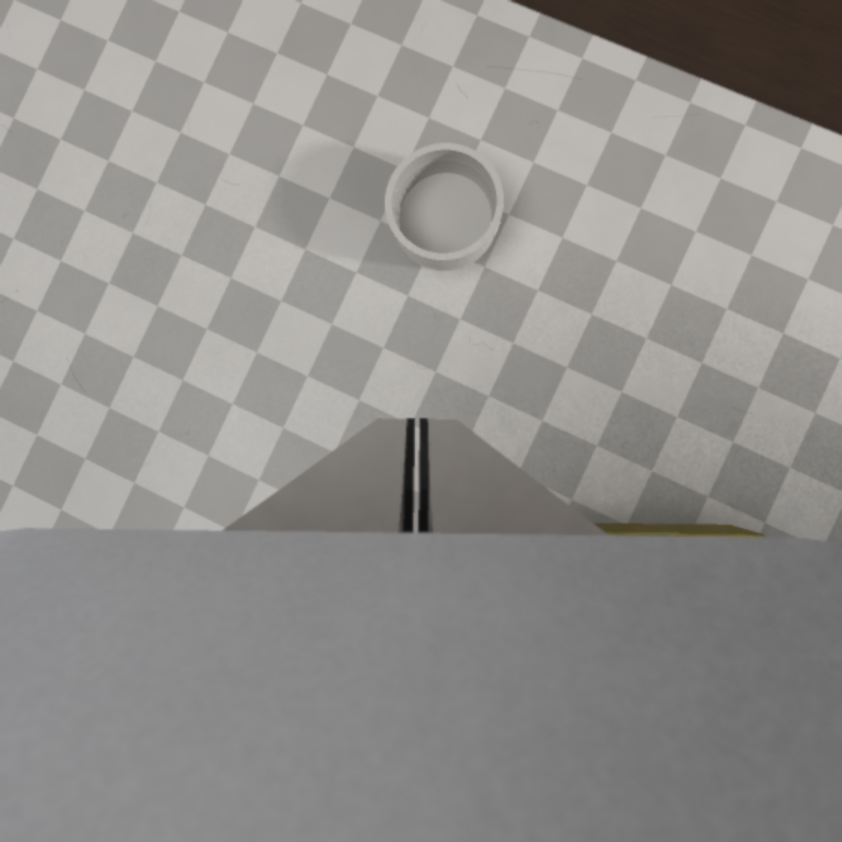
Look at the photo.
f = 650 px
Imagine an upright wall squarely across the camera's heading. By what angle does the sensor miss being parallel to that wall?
85°
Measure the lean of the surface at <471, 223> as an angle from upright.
90°
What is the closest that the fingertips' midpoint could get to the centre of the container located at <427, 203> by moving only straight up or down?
108 mm
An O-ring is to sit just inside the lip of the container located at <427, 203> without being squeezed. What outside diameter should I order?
46 mm
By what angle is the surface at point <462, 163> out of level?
86°
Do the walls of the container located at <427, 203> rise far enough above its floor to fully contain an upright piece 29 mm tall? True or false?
false
